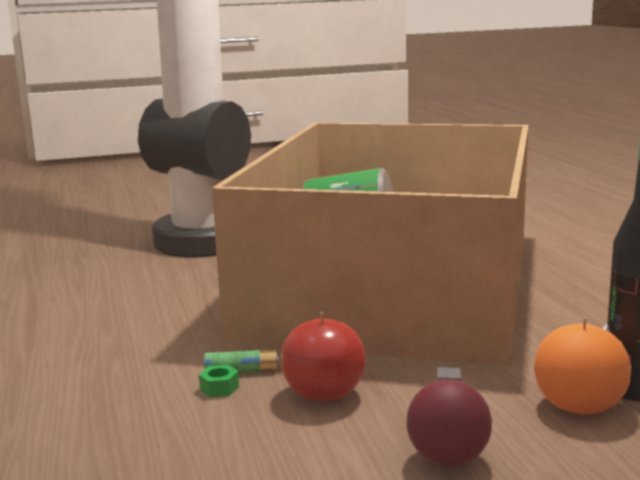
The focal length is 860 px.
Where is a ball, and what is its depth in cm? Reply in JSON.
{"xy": [449, 422], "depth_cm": 64.2}
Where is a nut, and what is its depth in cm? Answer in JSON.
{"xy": [219, 381], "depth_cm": 79.5}
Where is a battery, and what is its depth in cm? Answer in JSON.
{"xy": [244, 360], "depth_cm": 83.6}
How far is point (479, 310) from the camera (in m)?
0.83
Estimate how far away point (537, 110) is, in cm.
236.3
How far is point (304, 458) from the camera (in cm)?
69.3
